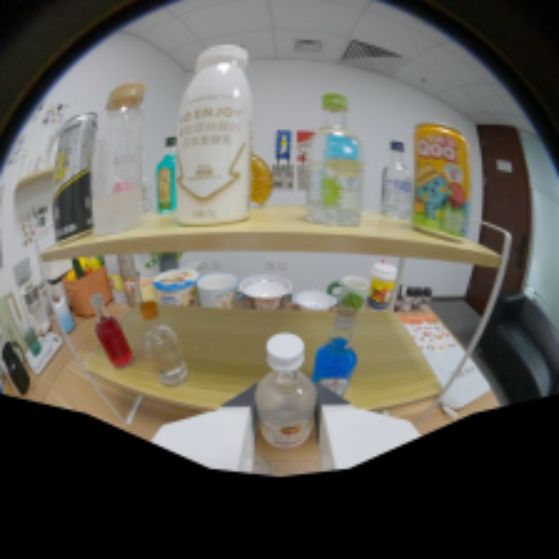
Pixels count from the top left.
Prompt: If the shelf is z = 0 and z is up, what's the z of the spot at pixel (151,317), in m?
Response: 0.087 m

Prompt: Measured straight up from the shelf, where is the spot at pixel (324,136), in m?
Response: 0.229 m

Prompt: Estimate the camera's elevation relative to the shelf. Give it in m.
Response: 0.192 m

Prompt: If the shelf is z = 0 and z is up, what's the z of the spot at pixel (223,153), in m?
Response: 0.215 m

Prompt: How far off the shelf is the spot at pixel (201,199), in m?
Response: 0.187 m

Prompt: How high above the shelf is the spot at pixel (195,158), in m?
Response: 0.214 m

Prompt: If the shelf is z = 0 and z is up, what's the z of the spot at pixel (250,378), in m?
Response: 0.000 m

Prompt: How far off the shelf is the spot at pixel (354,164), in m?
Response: 0.211 m

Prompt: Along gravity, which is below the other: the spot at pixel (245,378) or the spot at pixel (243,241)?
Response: the spot at pixel (245,378)

